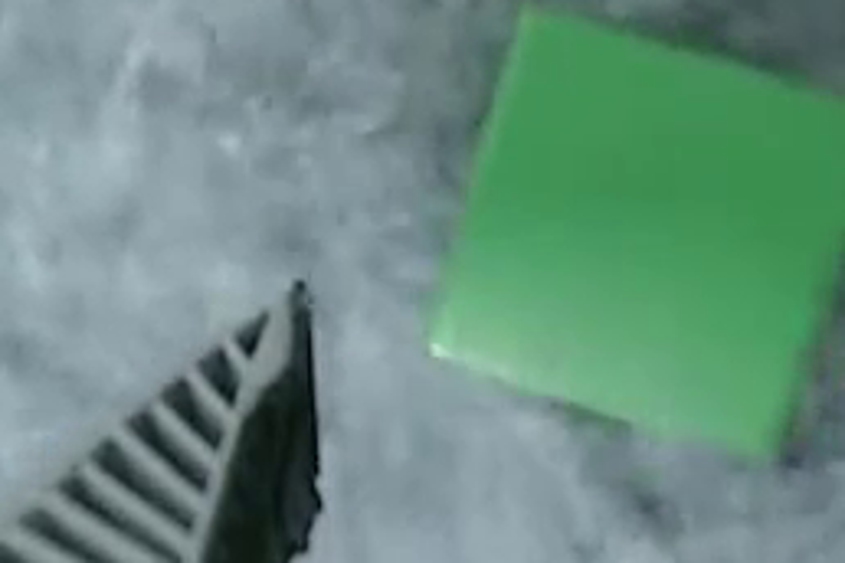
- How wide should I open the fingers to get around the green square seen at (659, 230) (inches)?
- 1.4 inches
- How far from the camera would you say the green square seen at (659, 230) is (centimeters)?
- Close to 13.7 centimeters.
